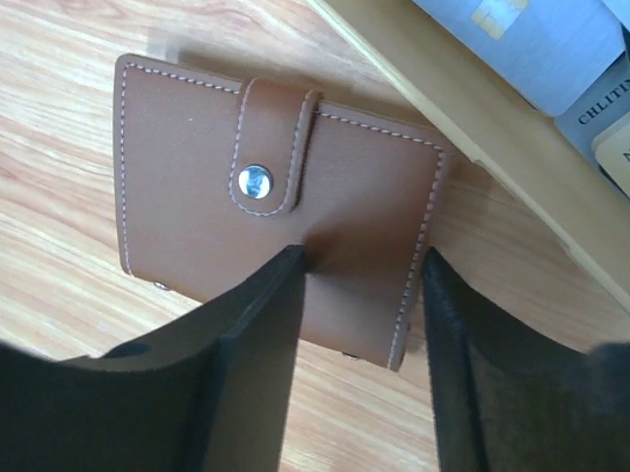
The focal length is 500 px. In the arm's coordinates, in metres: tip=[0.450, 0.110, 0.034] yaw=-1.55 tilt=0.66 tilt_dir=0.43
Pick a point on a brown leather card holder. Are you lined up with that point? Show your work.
Brown leather card holder: pixel (260, 169)
Where the gripper would land if it went straight down: (360, 256)
Offset right in the image ≈ -0.026 m
Offset up in the image ≈ 0.028 m
Image right, in the arm's axes = (cos(yaw), sin(yaw)) = (cos(-1.55), sin(-1.55)) = (0.021, -1.000)
Image up, in the arm's axes = (-sin(yaw), cos(yaw)) = (1.000, 0.021)
Move = offset right × image right + offset up × image up = -0.026 × (0.021, -1.000) + 0.028 × (1.000, 0.021) = (0.027, 0.027) m
Target = tip + move = (0.450, 0.110) + (0.027, 0.027) = (0.477, 0.137) m
Length of the move = √(0.027² + 0.027²) = 0.038 m
Lined up (within 0.02 m)? 0.038 ≥ 0.02, so no
